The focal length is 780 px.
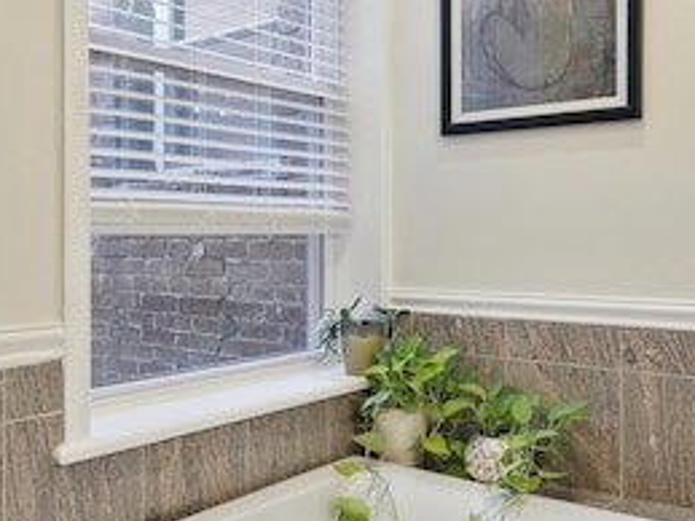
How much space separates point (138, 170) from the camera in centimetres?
182

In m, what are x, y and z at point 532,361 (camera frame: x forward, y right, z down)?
(2.09, 0.49, 0.26)

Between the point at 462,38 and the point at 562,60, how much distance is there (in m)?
0.31

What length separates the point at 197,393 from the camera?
1986 millimetres

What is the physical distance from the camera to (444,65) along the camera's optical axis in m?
2.21

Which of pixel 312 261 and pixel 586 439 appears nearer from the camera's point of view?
pixel 586 439

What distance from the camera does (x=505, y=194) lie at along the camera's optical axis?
2126 millimetres

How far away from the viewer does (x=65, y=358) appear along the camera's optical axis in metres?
1.50

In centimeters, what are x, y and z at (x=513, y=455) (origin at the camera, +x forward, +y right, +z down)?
(193, 40, 47)

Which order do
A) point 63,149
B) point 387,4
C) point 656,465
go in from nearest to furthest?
1. point 63,149
2. point 656,465
3. point 387,4

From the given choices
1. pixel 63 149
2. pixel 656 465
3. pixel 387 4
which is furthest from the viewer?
pixel 387 4

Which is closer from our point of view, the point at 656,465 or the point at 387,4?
the point at 656,465

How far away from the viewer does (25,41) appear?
144 cm

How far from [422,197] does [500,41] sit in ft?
1.60

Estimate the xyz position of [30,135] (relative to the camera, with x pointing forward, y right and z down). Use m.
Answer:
(1.46, -0.60, -0.24)

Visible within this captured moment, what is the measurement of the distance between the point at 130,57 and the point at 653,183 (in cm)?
128

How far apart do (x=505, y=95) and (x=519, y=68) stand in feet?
0.25

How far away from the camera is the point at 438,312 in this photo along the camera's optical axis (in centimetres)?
226

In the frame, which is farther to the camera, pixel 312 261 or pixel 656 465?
pixel 312 261

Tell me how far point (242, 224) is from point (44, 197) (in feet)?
2.16

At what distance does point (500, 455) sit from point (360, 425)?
0.42 meters

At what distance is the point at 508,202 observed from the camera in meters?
2.12

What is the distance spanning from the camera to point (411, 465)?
2126 millimetres
